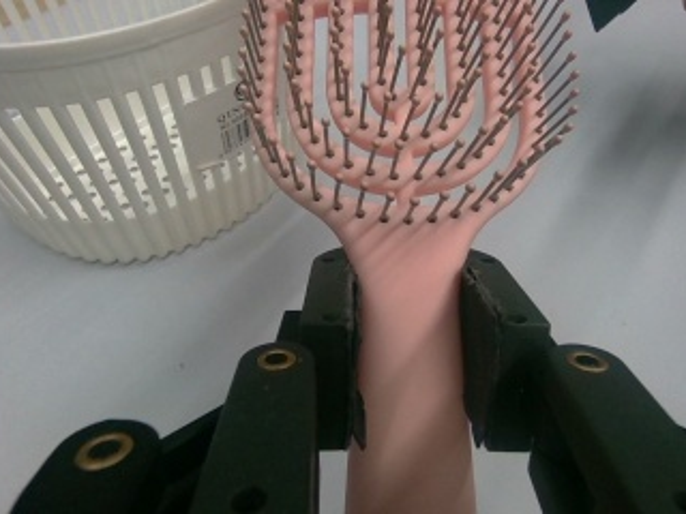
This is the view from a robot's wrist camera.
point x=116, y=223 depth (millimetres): 182
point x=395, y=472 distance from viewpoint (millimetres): 81
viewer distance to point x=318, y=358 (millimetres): 76
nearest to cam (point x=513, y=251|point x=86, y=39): point x=86, y=39
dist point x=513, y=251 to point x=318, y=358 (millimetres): 168
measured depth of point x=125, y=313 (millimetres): 193
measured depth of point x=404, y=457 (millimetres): 82
